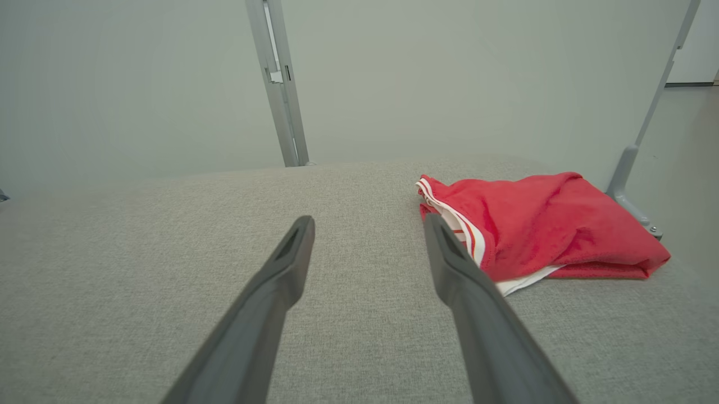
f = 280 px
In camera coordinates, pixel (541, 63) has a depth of 0.676 m.
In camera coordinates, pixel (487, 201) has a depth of 0.284 m.
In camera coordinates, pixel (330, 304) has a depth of 0.228 m.
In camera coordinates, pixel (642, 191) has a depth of 0.839 m.
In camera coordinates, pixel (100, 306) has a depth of 0.239 m.
